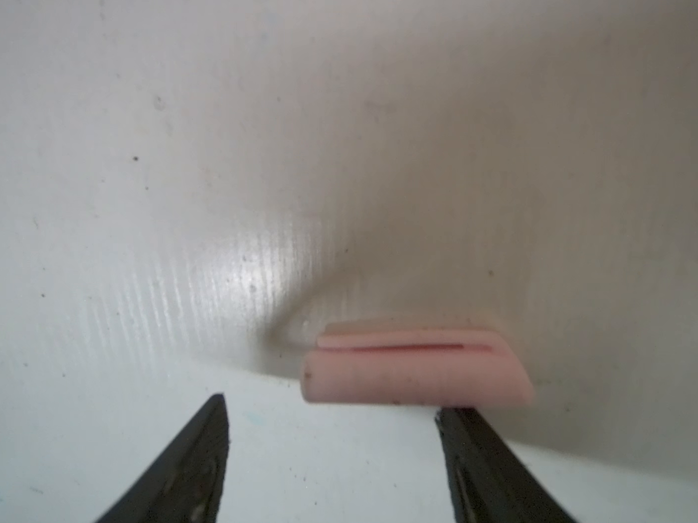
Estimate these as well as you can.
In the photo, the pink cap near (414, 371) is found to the right of the gripper.
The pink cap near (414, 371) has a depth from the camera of 3 inches.
